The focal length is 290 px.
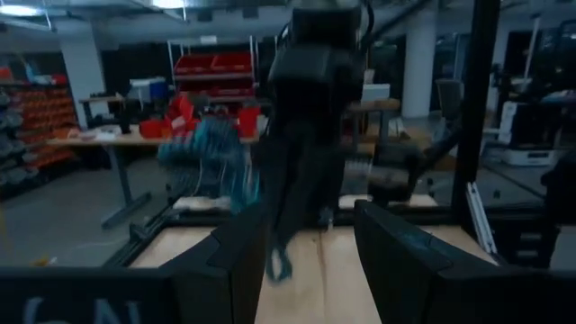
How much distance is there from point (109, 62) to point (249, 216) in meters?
5.449

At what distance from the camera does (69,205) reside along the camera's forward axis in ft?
9.815

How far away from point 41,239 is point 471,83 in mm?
3073

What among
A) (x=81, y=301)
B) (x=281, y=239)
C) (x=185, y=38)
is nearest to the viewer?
(x=81, y=301)

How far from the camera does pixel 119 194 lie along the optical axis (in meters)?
3.241

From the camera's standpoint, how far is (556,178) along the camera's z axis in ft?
2.230

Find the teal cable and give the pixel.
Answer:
[216,139]

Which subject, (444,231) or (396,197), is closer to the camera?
(396,197)

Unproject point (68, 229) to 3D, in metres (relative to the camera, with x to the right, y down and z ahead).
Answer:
(-1.923, 0.561, 2.505)

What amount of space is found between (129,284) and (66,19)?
5.964 meters

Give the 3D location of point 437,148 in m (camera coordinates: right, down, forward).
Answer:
(0.339, -0.036, 0.665)

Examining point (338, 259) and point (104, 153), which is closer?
point (338, 259)

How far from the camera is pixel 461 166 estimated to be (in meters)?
0.664

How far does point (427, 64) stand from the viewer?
4.779 metres

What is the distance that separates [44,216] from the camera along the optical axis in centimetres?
275.1

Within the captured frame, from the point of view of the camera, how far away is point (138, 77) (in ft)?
14.631

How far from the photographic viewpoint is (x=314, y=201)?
0.699 feet

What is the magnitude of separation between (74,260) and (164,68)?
3203mm
